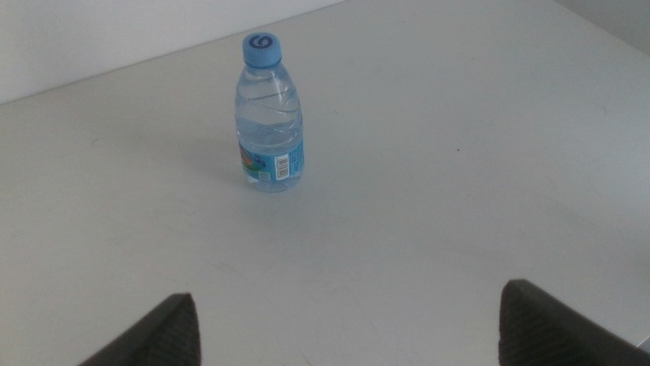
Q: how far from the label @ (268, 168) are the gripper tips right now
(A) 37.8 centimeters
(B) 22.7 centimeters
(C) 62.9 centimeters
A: A
